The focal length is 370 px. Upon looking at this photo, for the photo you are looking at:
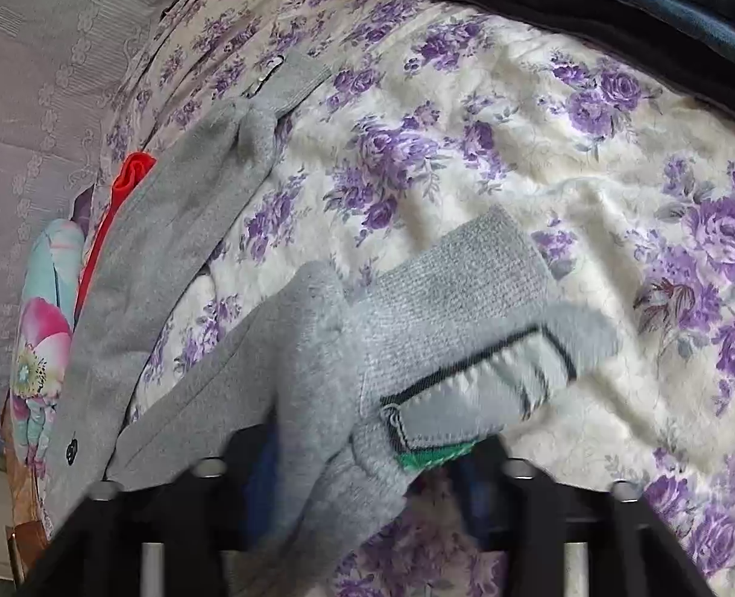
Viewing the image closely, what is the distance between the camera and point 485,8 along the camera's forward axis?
170mm

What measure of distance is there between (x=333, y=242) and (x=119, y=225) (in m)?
0.282

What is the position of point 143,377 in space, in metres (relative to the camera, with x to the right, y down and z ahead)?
(-0.192, 0.067, 0.272)

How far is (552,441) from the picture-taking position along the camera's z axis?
0.096m

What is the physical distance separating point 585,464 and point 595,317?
0.044 m

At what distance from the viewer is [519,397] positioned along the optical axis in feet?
0.264

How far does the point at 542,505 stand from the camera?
0.063m

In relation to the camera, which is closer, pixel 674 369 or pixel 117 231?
pixel 674 369

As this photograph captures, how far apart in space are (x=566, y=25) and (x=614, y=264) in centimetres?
13.3

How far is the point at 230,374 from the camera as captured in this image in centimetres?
18.6

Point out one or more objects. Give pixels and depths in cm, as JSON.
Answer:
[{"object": "sewn label", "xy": [459, 406], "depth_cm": 8.4}, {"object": "ribbed leg cuff", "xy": [459, 315], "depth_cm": 10.5}]

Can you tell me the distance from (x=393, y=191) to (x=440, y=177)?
0.99 inches

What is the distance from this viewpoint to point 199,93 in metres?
0.395

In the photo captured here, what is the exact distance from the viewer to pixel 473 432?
0.082 metres

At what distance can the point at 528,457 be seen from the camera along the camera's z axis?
99 millimetres

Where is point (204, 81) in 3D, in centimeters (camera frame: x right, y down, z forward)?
(-21.6, -28.9, 39.8)

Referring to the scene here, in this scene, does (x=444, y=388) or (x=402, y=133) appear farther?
(x=402, y=133)

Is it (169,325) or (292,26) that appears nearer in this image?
(169,325)
